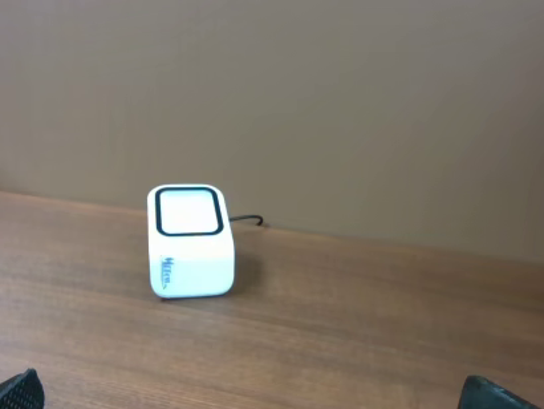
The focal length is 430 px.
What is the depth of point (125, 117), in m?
0.623
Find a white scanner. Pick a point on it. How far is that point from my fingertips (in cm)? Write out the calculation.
Where the fingertips would meet: at (249, 395), depth ≈ 9.5 cm
White scanner: at (191, 241), depth ≈ 44.8 cm
Ahead = object depth - fingertip depth = 44.8 - 9.5 = 35.3 cm
Right of the fingertips ≈ -6.1 cm
Down from the fingertips ≈ -3.1 cm
Total distance = sqrt(ahead^2 + right^2 + down^2) = sqrt(35.3^2 + (-6.1)^2 + (-3.1)^2) = 36.0 cm
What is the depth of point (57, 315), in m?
0.421
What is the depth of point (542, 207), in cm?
55.6
